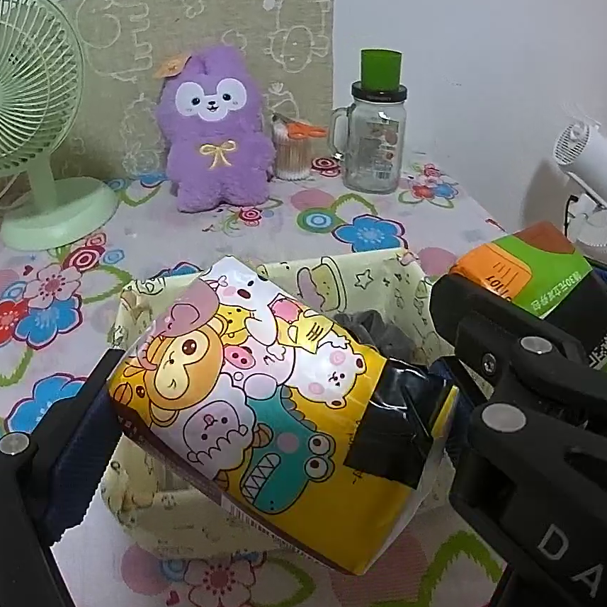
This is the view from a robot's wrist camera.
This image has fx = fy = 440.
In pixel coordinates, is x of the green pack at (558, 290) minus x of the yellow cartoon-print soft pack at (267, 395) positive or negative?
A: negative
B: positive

B

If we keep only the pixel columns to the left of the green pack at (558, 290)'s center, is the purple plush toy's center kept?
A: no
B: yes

B

